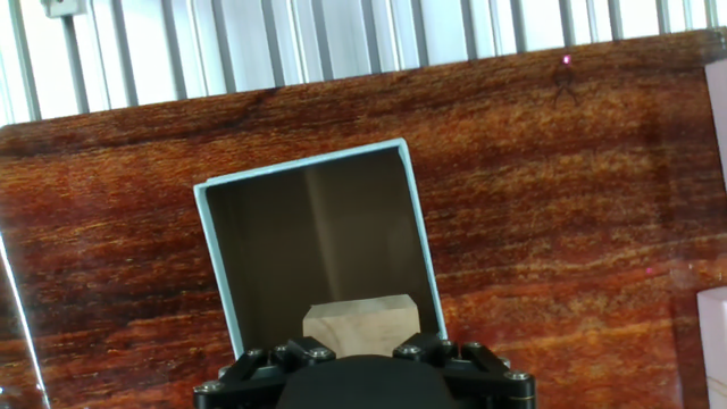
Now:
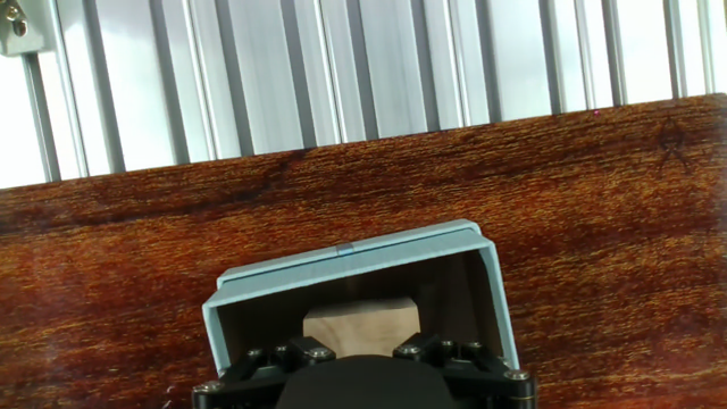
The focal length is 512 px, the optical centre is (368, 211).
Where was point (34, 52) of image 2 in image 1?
[70, 15]
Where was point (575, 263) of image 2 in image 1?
[487, 176]
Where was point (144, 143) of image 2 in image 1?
[153, 84]
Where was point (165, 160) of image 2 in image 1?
[168, 97]
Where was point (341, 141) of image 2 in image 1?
[304, 81]
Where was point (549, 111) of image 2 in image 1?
[465, 57]
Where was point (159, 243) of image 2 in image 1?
[164, 161]
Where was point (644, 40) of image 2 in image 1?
[540, 0]
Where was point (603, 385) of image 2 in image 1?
[512, 273]
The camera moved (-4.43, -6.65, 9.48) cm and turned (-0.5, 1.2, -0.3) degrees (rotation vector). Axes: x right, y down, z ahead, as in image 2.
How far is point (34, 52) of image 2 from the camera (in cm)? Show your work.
Same point in image 1: (70, 15)
Lens distortion: small
Corrected for the turn = (70, 15) rotated by (0.5, -1.2, 0.3) degrees = (55, 6)
Shift in y = 6 - 52 = -46 px
Pixels from centre = 6 - 211 = -205 px
Depth = (focal length * move down - pixels from centre * move ahead) / shift = (512 * (-6.65) - (-205) * 9.48) / (-46) = (-3404.8 - (-1943.4)) / (-46) = -1461.4 / (-46) = 31.8 cm
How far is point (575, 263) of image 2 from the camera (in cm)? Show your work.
Same point in image 1: (487, 176)
Lens distortion: small
Corrected for the turn = (487, 176) rotated by (0.5, -1.2, 0.3) degrees = (476, 172)
Shift in x = 476 - 575 = -99 px
Pixels from centre = 476 - 368 = 108 px
Depth = (focal length * move right - pixels from centre * move ahead) / shift = (512 * (-4.43) - 108 * 9.48) / (-99) = (-2268.16 - 1023.84) / (-99) = -3292 / (-99) = 33.3 cm
